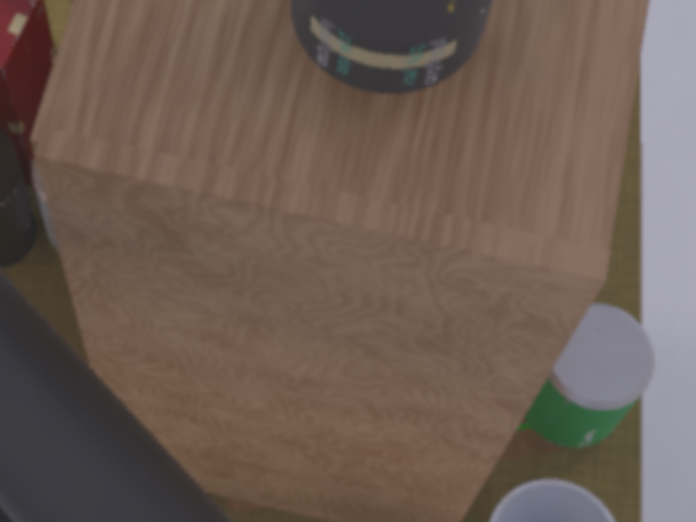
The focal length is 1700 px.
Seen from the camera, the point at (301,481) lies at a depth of 112.5 centimetres.
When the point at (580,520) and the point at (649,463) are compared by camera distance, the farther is the point at (649,463).
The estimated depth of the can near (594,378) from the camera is 115.0 centimetres.
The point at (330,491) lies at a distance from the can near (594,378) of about 18.9 centimetres.
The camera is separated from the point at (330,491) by 113.0 centimetres.
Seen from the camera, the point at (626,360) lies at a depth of 115.6 centimetres.
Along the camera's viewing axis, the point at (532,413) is 122.6 centimetres out.
